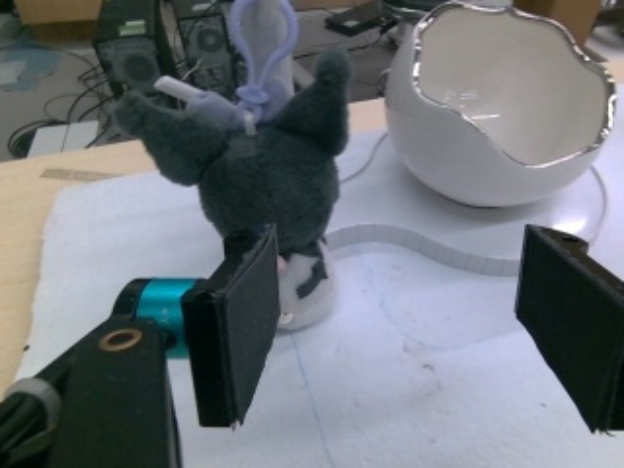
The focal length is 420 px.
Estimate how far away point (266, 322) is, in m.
0.092
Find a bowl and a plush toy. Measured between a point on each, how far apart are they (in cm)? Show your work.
Bowl: pixel (502, 108), depth: about 30.1 cm
Plush toy: pixel (258, 176), depth: about 16.8 cm
Gap in the image plane: about 15.8 cm
Depth gap = 30.1 - 16.8 = 13.3 cm
Straight-line distance = sqrt(gap in the image plane^2 + depth gap^2) = sqrt(15.8^2 + 13.3^2) = 20.7 cm
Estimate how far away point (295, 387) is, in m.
0.201
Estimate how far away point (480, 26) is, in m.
0.262
